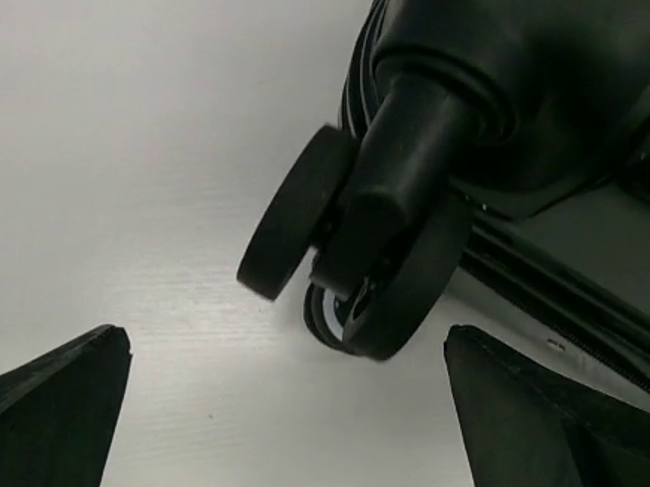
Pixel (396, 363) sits 0.331 m from the camera.
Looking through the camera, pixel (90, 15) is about 0.353 m away.
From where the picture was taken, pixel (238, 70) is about 0.355 m away.
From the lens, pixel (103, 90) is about 0.345 m away.
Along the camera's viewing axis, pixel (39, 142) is 0.335 m out.
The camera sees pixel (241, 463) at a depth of 0.319 m.
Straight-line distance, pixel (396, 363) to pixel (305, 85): 0.174 m.
